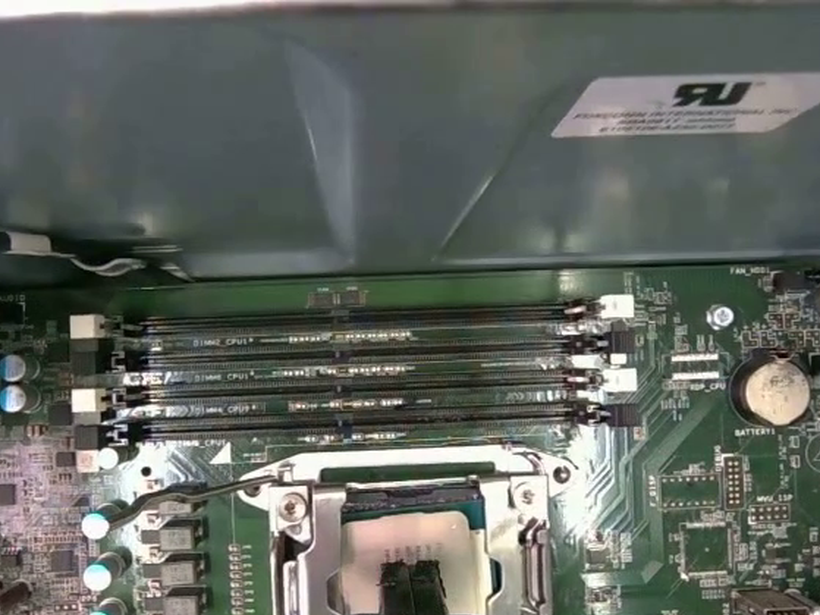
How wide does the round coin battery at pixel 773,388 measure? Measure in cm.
2.3
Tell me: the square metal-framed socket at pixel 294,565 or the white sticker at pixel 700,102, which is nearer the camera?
white sticker
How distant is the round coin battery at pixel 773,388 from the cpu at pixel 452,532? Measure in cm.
10.7
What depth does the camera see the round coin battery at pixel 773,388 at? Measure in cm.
17.4
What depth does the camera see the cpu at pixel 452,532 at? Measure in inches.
6.7
